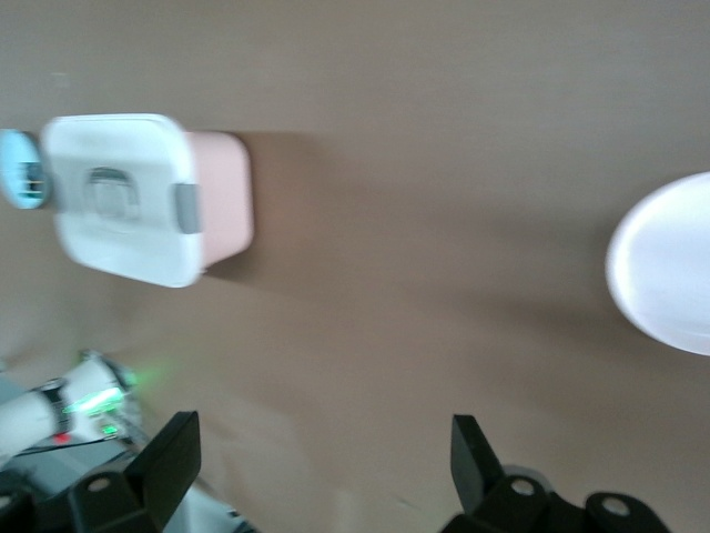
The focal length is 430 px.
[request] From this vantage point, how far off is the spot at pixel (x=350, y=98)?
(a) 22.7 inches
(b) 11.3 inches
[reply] (a) 22.7 inches
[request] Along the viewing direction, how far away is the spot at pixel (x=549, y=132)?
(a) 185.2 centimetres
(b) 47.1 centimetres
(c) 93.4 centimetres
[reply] (b) 47.1 centimetres
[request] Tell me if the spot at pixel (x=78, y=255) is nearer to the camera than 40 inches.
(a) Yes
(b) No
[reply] (a) Yes
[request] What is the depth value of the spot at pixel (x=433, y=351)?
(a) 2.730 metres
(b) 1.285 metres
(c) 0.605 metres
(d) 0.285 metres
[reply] (c) 0.605 metres
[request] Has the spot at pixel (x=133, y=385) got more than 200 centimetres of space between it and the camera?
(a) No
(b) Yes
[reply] (a) No
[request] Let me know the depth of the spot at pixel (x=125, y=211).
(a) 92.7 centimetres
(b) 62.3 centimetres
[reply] (b) 62.3 centimetres
